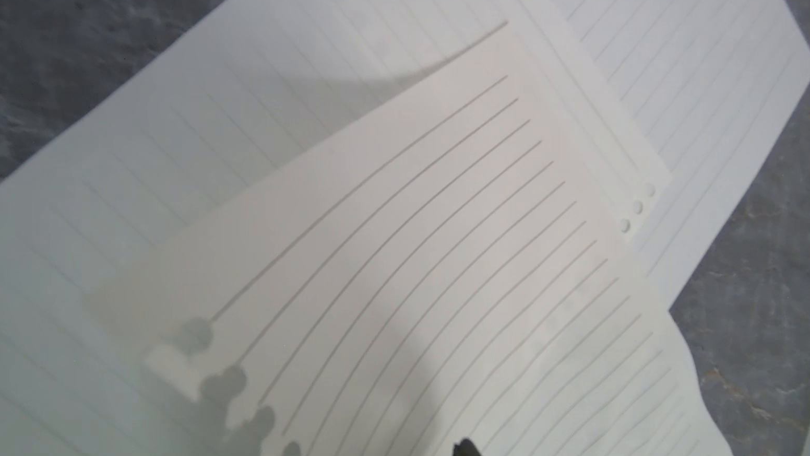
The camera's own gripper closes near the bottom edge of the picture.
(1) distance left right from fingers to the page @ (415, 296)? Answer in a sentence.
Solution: With respect to the gripper tips, the lateral displacement of the page @ (415, 296) is 0.6cm to the right.
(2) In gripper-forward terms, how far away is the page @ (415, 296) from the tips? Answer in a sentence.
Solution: Along the tool axis, the page @ (415, 296) sits beyond the tool tip by 2.9cm.
